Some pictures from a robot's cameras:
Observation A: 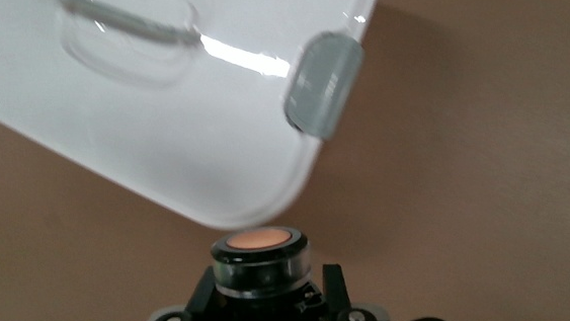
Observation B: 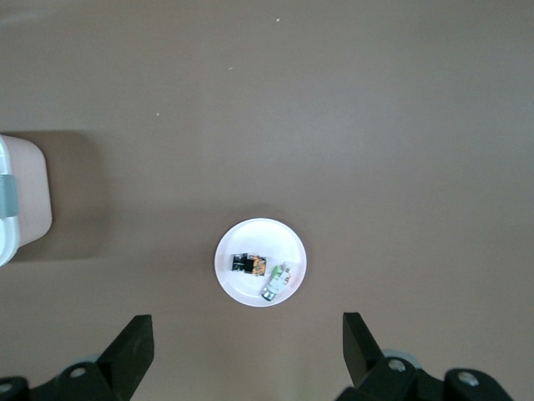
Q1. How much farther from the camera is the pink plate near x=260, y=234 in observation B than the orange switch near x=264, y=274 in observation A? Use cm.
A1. 53.0 centimeters

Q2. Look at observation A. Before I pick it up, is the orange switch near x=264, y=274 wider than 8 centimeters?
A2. Nope

